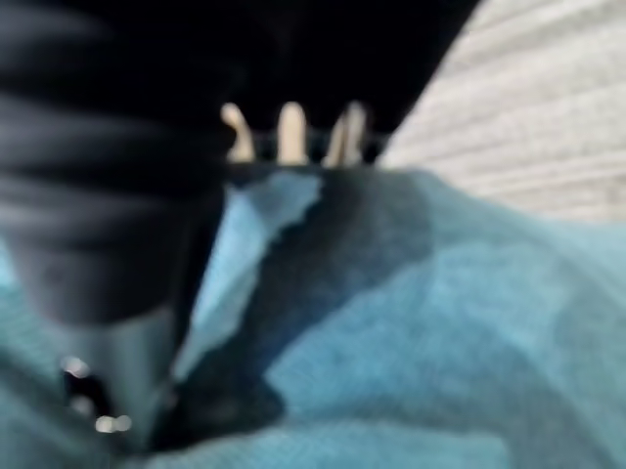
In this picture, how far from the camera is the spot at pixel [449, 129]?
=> Looking through the camera, the spot at pixel [449, 129] is about 0.350 m away.
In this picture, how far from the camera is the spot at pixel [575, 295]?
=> Looking through the camera, the spot at pixel [575, 295] is about 0.083 m away.
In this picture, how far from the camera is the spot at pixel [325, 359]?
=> Looking through the camera, the spot at pixel [325, 359] is about 0.074 m away.
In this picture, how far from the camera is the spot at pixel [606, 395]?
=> Looking through the camera, the spot at pixel [606, 395] is about 0.070 m away.
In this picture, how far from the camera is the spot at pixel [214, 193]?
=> Looking through the camera, the spot at pixel [214, 193] is about 0.060 m away.
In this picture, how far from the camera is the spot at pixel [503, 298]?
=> Looking through the camera, the spot at pixel [503, 298] is about 0.081 m away.
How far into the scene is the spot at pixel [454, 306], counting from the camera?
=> The spot at pixel [454, 306] has a depth from the camera of 0.080 m.
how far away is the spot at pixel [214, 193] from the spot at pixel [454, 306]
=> distance from the spot at pixel [454, 306] to the spot at pixel [214, 193] is roughly 0.065 m
